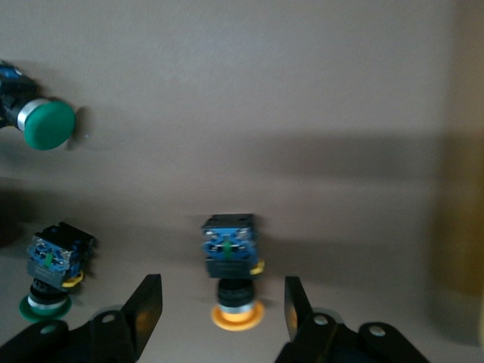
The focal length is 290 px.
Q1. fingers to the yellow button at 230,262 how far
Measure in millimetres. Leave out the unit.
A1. 33

